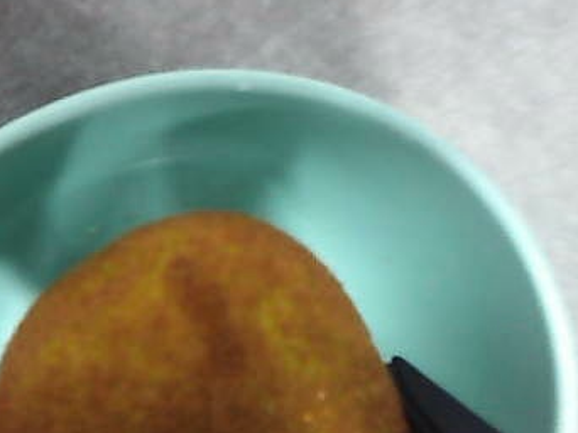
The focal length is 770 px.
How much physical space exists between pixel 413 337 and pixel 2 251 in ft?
0.262

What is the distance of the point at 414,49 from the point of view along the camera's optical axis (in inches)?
6.88

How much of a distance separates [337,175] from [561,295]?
85 millimetres

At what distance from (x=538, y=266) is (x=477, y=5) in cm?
7.2

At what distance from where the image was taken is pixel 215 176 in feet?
0.489

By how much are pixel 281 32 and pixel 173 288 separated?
3.63 inches

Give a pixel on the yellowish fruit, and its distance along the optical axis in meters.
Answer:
[203,420], 0.083 meters

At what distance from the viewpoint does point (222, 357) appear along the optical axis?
8.5cm

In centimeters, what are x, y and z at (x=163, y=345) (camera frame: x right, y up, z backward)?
(-1.4, -1.4, -8.5)

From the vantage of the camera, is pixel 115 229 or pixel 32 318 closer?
pixel 32 318

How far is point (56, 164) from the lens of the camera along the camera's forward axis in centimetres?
12.7

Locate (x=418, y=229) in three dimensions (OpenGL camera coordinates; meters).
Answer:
(0.023, -0.002, -0.141)

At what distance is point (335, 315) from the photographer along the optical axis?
0.095m

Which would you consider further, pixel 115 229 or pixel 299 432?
pixel 115 229

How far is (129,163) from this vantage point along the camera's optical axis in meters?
0.140

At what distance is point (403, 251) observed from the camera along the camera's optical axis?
147 millimetres

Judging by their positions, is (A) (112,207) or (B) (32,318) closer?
(B) (32,318)

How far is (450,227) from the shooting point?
0.442 feet
